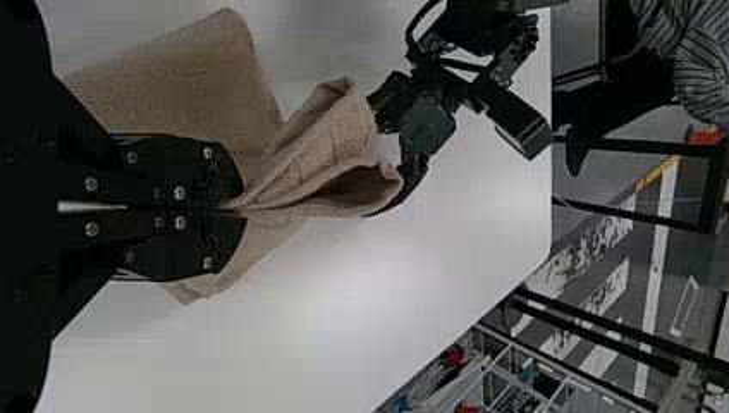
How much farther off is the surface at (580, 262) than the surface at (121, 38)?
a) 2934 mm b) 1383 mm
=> a
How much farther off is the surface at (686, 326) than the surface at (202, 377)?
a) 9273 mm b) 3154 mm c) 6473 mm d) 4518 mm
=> c
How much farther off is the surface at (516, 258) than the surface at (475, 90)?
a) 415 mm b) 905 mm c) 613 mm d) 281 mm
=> a
